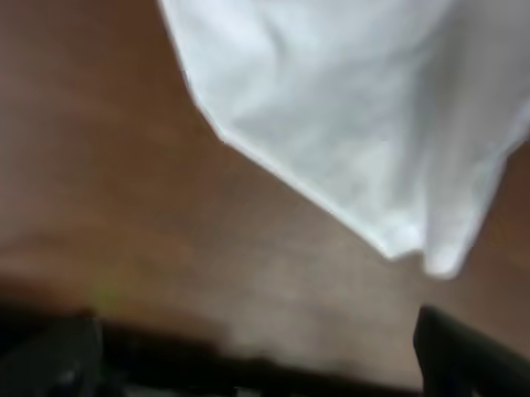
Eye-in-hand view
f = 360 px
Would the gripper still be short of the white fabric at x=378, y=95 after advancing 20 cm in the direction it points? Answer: no
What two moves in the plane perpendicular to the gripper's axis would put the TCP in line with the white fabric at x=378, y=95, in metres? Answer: You'd move 0.06 m right and 0.04 m up.
